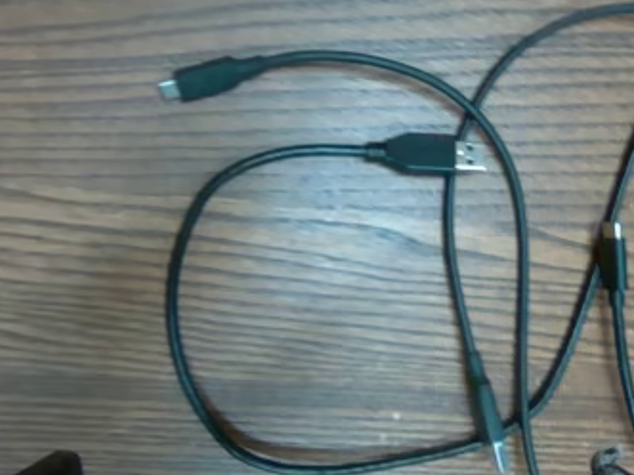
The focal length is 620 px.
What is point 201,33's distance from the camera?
0.815ft

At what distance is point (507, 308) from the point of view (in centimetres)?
26.3

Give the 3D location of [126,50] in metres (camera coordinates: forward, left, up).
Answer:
(0.245, 0.073, 0.072)

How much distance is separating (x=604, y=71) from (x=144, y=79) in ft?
0.633

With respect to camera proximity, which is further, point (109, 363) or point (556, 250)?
point (556, 250)

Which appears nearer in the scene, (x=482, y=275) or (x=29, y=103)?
(x=29, y=103)

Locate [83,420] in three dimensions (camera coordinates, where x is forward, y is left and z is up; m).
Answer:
(0.244, 0.092, -0.072)

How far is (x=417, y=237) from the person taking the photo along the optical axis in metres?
0.259

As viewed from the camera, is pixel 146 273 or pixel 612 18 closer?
pixel 146 273

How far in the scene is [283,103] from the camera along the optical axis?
9.92 inches

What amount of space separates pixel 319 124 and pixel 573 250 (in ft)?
0.403

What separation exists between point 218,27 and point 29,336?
0.462 feet

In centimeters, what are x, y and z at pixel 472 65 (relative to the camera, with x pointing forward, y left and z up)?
(26.1, -6.5, 7.2)

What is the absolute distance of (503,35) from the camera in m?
0.262

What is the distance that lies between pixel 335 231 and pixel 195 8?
103mm

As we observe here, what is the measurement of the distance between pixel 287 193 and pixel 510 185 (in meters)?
0.095

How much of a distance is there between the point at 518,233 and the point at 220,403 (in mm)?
144

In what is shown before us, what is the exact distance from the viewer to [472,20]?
0.855 ft

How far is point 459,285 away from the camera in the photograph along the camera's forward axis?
0.258 m

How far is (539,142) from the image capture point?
264mm

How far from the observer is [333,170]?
254 mm
